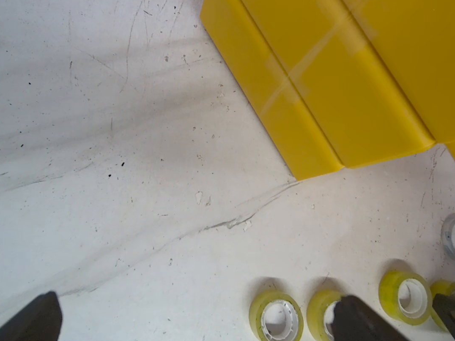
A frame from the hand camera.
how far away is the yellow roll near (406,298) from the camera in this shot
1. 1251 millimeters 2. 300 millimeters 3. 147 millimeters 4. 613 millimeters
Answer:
2.
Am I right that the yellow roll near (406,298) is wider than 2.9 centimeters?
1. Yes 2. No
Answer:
1.
